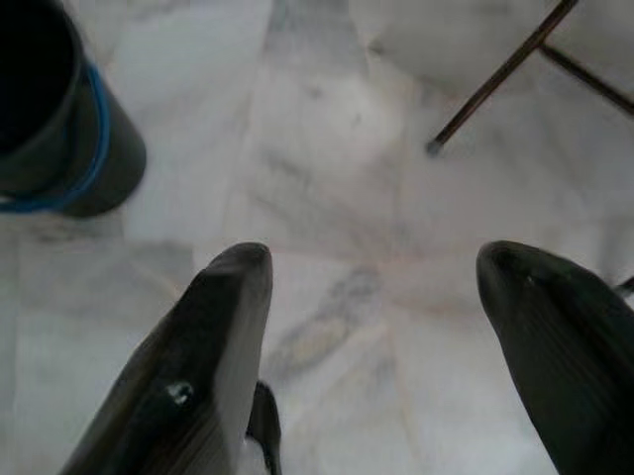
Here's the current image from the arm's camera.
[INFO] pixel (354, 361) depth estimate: 28.4 in.
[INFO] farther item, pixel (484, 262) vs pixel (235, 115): Pixel (235, 115).
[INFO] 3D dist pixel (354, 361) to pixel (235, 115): 21.2 in.
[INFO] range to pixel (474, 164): 33.1 in.
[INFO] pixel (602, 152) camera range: 34.1 in.
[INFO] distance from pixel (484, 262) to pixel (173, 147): 31.7 in.
